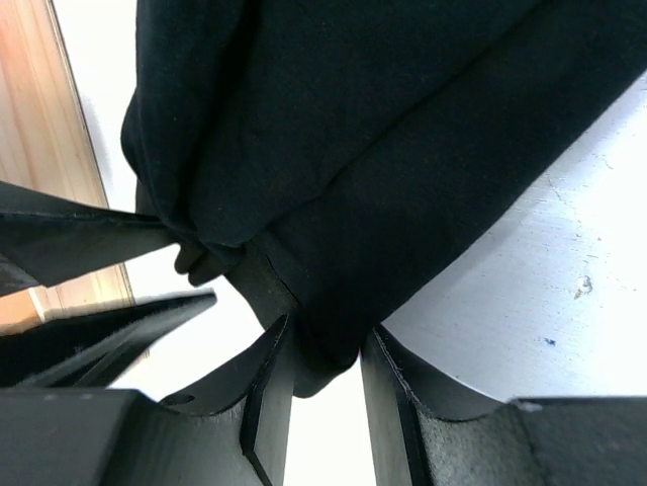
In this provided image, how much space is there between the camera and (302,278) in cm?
13.7

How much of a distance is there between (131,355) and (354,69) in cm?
12.8

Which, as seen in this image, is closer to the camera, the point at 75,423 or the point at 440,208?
the point at 75,423

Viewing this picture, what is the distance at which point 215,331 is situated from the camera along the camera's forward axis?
0.707 ft

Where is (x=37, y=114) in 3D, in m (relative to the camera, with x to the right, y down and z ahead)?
(-0.138, -0.063, 0.185)

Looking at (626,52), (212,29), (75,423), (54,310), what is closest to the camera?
(75,423)

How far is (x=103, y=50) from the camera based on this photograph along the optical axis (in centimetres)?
17.3

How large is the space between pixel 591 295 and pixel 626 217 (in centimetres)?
2.2

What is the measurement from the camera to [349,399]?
178mm

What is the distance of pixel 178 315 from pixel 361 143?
93 millimetres

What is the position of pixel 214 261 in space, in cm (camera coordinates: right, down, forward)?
(-4.9, 0.5, 16.5)

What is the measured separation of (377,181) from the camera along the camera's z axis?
11.0cm

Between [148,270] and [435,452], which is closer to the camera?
[435,452]

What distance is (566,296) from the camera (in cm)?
10.6

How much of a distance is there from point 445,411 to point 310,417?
149mm

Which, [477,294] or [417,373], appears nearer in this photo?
[417,373]

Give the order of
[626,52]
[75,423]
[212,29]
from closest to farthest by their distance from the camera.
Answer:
[75,423]
[626,52]
[212,29]

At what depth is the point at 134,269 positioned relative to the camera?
23.9cm

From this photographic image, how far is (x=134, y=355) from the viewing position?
0.152 metres

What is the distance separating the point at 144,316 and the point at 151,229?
1.59 inches

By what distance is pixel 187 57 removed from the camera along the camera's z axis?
10.6 centimetres

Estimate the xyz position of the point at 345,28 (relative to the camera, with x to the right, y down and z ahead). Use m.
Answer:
(0.003, -0.053, 0.096)

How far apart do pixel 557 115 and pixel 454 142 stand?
0.022 metres
